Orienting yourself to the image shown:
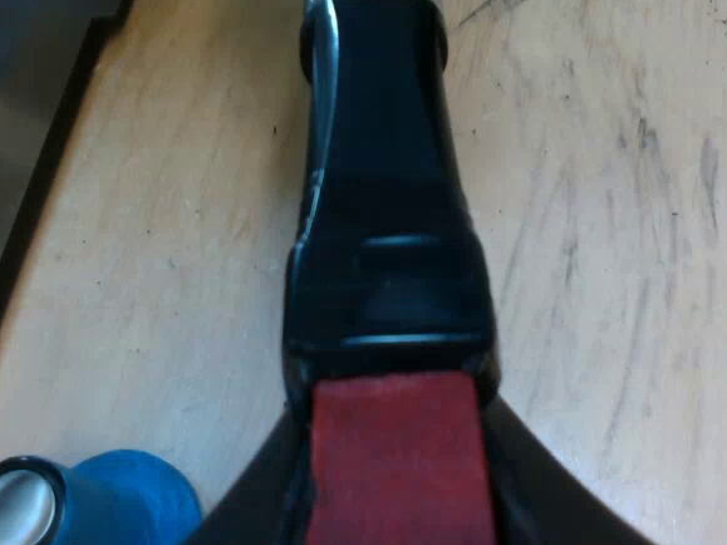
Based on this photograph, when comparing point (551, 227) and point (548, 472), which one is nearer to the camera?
point (548, 472)

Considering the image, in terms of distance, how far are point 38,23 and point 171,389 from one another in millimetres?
127

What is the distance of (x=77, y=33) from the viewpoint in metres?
0.273

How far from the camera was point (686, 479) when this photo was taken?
0.731ft

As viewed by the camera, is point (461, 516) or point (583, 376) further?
point (583, 376)

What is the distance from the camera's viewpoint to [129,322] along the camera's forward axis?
10.04 inches

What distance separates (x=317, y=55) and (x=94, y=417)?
6.28 inches

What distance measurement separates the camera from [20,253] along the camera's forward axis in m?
0.259

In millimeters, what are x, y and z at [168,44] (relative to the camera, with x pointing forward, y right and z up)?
(303, -76, 89)

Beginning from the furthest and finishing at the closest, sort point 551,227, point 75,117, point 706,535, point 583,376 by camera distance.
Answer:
point 75,117 → point 551,227 → point 583,376 → point 706,535

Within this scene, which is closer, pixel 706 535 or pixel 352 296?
pixel 352 296

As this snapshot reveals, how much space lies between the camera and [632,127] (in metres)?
0.274

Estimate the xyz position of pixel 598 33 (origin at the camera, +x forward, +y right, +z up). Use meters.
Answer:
(0.293, 0.089, 0.091)

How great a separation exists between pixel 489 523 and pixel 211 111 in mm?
235

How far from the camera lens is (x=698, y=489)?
0.727 ft

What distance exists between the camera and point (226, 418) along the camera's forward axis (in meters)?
0.239

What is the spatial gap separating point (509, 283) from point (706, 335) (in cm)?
6.3

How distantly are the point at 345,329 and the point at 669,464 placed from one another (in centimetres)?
16.9

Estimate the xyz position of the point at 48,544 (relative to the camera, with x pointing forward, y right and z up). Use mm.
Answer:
(161, -66, -57)

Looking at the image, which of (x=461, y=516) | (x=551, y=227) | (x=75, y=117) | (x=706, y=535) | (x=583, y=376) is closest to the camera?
(x=461, y=516)

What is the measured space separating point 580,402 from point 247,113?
15.8 cm

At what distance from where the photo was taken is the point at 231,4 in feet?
1.017

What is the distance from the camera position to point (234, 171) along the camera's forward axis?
27.7 cm
